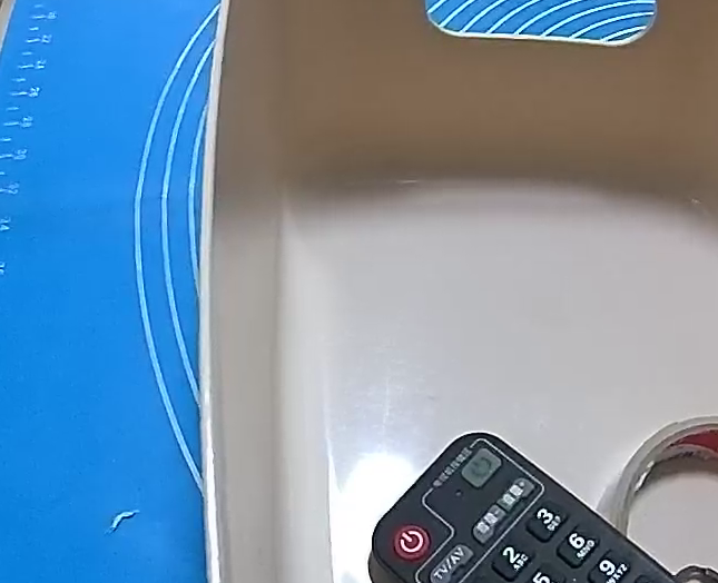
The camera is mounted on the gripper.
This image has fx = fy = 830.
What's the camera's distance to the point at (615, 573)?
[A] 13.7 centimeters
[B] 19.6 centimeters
[B] 19.6 centimeters
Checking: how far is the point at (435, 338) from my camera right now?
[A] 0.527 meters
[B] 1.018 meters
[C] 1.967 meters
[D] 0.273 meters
[D] 0.273 meters
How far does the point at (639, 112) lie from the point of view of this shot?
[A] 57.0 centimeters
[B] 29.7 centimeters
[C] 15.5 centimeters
[B] 29.7 centimeters
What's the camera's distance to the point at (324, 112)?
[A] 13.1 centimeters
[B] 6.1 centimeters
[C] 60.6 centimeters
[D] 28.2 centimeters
[D] 28.2 centimeters
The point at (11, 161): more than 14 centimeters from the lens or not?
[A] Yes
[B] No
[A] Yes
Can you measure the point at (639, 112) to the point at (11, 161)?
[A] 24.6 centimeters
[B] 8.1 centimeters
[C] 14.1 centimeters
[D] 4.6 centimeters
[A] 24.6 centimeters
